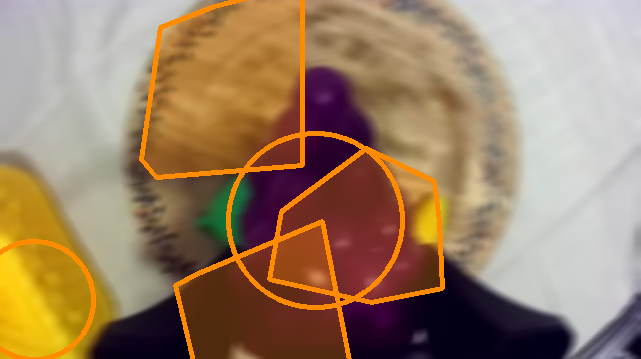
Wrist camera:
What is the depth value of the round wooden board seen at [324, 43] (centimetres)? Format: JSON {"result_cm": 28.0}
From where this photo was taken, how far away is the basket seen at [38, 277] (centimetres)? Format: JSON {"result_cm": 19.0}
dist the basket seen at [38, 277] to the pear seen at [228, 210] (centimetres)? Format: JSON {"result_cm": 14.7}
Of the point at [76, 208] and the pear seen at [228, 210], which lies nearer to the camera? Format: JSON {"result": "pear seen at [228, 210]"}
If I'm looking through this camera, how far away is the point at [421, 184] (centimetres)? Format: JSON {"result_cm": 29.0}
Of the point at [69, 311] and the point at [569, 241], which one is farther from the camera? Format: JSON {"result": "point at [569, 241]"}
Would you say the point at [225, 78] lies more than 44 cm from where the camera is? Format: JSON {"result": false}
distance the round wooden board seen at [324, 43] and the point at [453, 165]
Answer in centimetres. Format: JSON {"result_cm": 14.2}
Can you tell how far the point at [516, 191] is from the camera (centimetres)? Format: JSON {"result_cm": 29.0}
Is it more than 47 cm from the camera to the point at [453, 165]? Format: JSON {"result": false}
